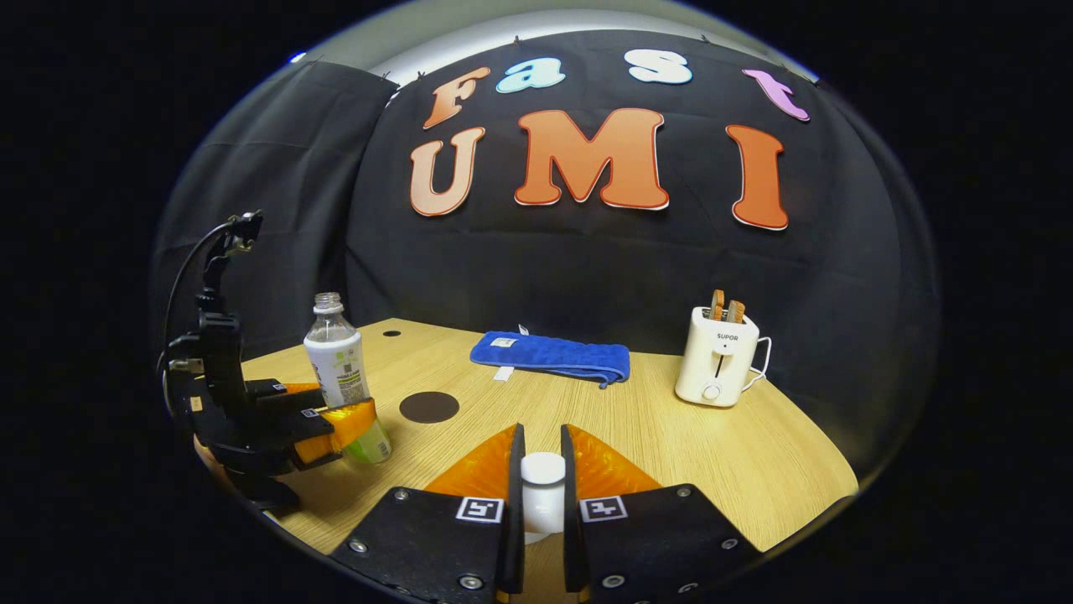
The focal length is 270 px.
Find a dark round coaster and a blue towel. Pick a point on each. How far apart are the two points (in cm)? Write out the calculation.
Dark round coaster: at (426, 408), depth ~ 34.8 cm
Blue towel: at (553, 355), depth ~ 52.6 cm
Difference across the image ~ 20.7 cm
Depth difference = 52.6 - 34.8 = 17.8 cm
Straight-line distance = sqrt(difference across the image**2 + depth difference**2) = sqrt(20.7**2 + 17.8**2) = 27.3 cm
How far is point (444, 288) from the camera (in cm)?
71.6
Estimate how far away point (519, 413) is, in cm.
36.1
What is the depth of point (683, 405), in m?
0.361
